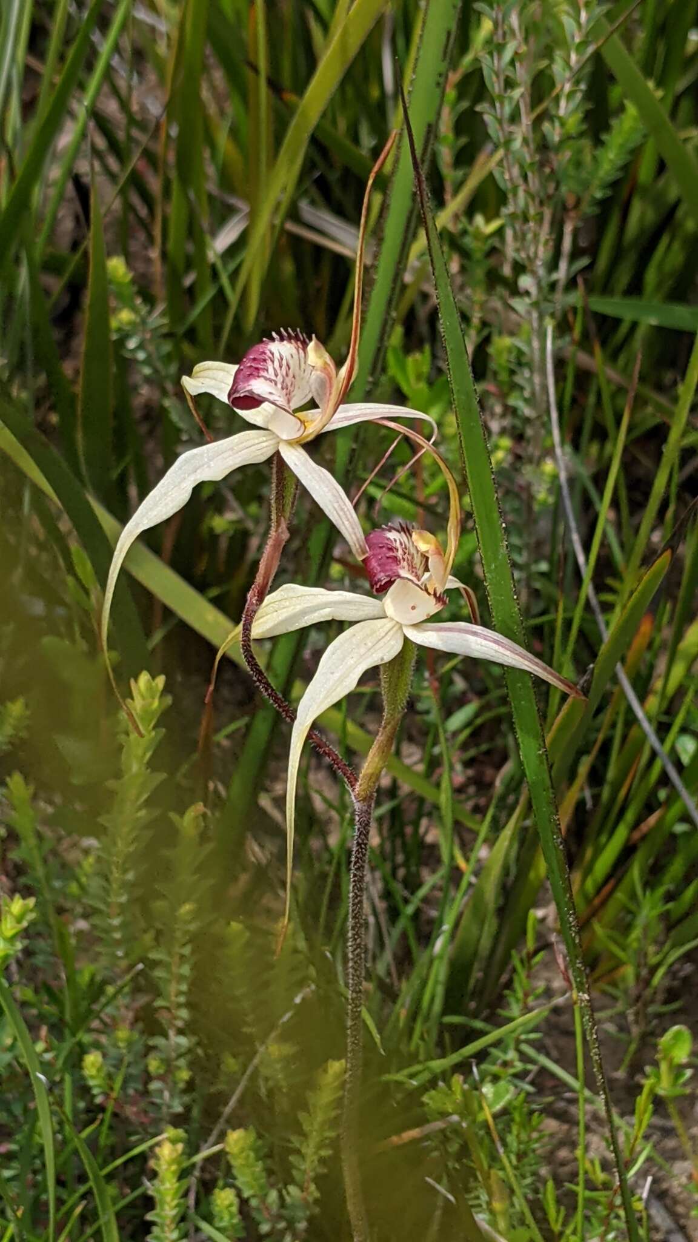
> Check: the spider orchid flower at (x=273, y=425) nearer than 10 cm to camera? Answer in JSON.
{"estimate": false}
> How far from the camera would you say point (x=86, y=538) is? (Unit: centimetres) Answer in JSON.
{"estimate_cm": 28.6}
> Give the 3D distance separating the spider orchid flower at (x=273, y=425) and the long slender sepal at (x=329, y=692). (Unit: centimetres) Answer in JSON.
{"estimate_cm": 4.6}
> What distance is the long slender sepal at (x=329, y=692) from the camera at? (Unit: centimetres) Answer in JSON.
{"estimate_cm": 20.3}
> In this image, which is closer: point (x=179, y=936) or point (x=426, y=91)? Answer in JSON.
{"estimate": "point (x=426, y=91)"}
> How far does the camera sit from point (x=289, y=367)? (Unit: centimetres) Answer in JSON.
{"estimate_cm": 21.5}
